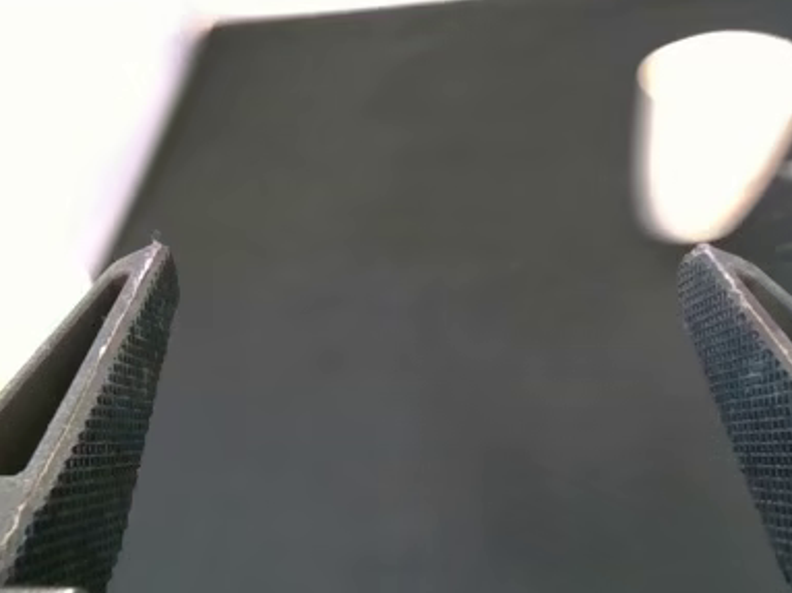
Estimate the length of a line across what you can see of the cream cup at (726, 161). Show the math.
Real size: about 11.8 cm
Edge pixels: (723, 236), (733, 30)
Apparent size = sqrt((733 - 723)^2 + (236 - 30)^2) = 206 px
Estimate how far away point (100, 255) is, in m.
0.499
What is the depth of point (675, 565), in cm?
29.7
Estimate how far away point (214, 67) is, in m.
0.665
